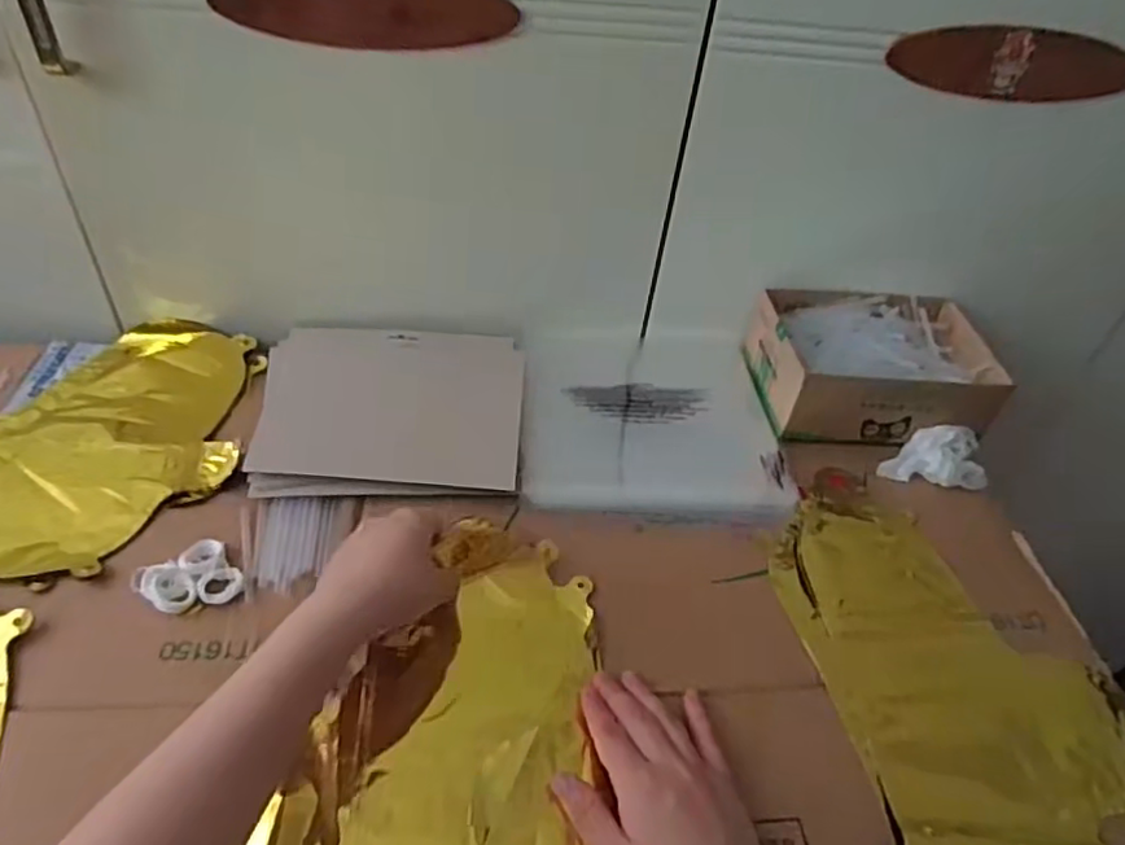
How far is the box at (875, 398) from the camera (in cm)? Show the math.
Endpoints: (745, 362), (1010, 376)
Physical size ≈ 23.2 cm
Size in pixels = √((1010 − 745)² + (376 − 362)²) = 265 px
Focal length ≈ 770 px
Distance = focal length × physical size / size in pixels = 770 × 23.2 / 265 = 67.4 cm
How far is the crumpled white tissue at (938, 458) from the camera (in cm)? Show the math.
Endpoints: (876, 469), (987, 480)
Physical size ≈ 9.1 cm
Size in pixels = √((987 − 876)² + (480 − 469)²) = 112 px
Distance = focal length × physical size / size in pixels = 770 × 9.1 / 112 = 62.6 cm
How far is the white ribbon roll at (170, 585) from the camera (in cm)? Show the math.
Endpoints: (137, 589), (196, 589)
Physical size ≈ 3.7 cm
Size in pixels = 196 − 137 = 59 px
Distance = focal length × physical size / size in pixels = 770 × 3.7 / 59 = 48.3 cm
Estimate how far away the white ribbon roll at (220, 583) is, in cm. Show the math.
Endpoints: (196, 585), (244, 585)
Physical size ≈ 3.1 cm
Size in pixels = 244 − 196 = 48 px
Distance = focal length × physical size / size in pixels = 770 × 3.1 / 48 = 49.7 cm
